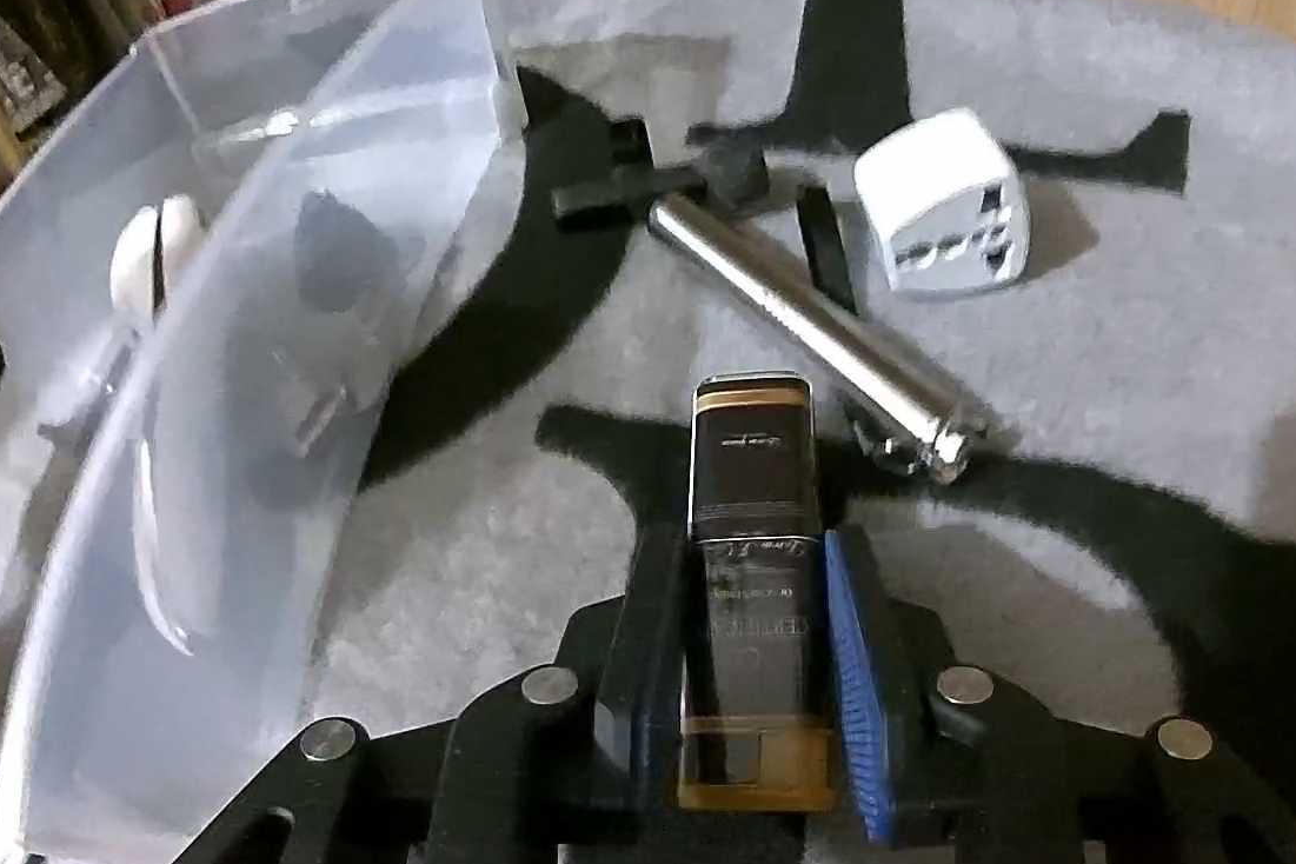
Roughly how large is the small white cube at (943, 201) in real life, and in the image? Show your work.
Actual span: about 4.4 cm
Edge pixels: (914, 123), (976, 290)
Span in pixels = sqrt((976 - 914)^2 + (290 - 123)^2) = 178 px
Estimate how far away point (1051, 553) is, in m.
0.135
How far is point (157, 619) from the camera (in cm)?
8.3
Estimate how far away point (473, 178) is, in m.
0.218
